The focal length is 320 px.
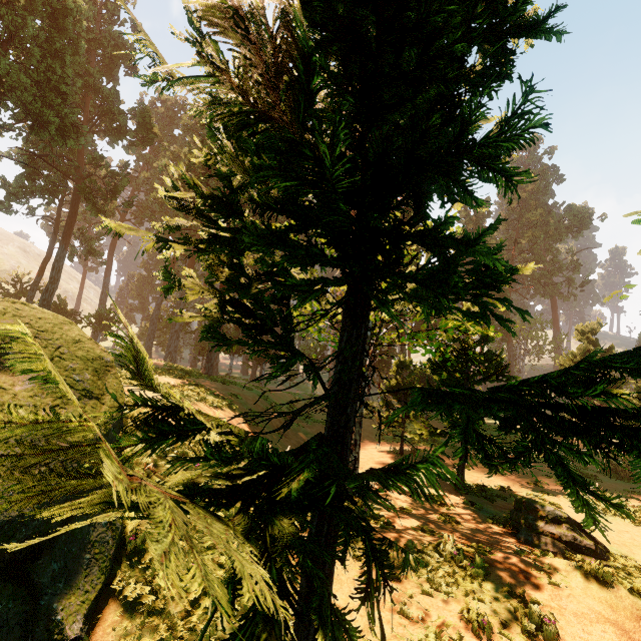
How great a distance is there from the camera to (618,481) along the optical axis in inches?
786

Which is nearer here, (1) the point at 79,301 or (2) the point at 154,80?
(2) the point at 154,80

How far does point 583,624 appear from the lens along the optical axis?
6.49 meters

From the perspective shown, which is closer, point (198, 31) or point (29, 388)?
point (198, 31)

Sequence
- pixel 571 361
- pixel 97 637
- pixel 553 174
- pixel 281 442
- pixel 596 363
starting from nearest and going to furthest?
1. pixel 596 363
2. pixel 97 637
3. pixel 281 442
4. pixel 571 361
5. pixel 553 174

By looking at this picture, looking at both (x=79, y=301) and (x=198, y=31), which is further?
(x=79, y=301)

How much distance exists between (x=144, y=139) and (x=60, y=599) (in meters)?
31.5

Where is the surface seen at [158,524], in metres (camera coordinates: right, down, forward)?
(-0.59, 0.74, 1.17)

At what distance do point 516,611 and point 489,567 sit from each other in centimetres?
115

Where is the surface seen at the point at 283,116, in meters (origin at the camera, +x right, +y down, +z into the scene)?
(-0.26, -1.44, 2.26)

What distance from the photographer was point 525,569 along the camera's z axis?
7.87 metres

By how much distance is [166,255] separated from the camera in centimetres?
541

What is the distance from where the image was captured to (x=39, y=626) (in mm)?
4098

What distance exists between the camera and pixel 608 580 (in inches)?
283

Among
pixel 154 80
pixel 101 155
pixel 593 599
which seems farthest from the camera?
pixel 101 155

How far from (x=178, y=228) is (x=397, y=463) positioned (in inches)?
168

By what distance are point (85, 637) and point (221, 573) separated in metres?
2.22

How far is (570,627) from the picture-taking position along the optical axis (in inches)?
253

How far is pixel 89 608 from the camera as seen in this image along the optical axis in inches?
178

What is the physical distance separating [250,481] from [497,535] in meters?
12.0

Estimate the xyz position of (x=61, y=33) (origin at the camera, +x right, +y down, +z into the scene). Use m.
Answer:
(-15.99, -17.72, 19.80)

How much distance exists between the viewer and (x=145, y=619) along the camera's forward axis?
489 cm

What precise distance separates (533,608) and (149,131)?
110ft
